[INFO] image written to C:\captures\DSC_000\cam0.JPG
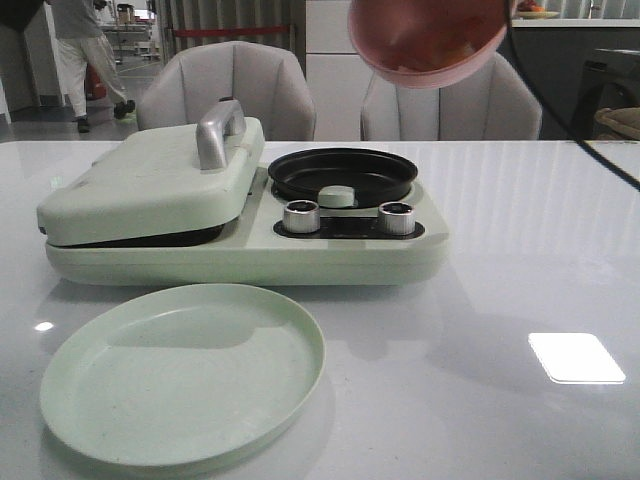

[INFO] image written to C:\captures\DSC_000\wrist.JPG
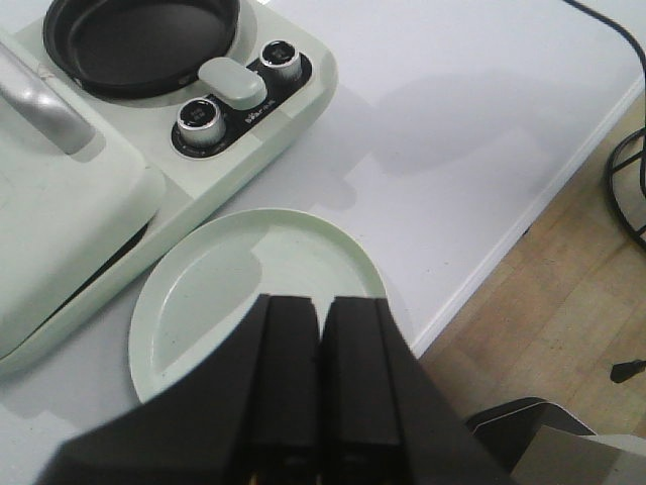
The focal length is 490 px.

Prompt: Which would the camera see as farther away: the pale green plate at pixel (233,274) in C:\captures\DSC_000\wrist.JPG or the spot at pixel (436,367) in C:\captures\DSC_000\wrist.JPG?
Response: the spot at pixel (436,367) in C:\captures\DSC_000\wrist.JPG

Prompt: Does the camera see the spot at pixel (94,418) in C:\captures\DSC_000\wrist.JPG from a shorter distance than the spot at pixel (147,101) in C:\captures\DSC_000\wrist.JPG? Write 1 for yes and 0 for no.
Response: 1

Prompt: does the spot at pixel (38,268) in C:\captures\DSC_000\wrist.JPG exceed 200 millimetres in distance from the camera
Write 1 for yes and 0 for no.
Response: 1

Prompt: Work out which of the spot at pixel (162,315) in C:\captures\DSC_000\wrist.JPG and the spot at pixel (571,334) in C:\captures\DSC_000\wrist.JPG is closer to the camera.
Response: the spot at pixel (162,315) in C:\captures\DSC_000\wrist.JPG

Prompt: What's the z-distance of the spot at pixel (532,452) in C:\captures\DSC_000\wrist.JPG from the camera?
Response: approx. 858 millimetres

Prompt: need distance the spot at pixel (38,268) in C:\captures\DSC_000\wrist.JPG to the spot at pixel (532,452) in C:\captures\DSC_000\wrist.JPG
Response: approx. 857 millimetres

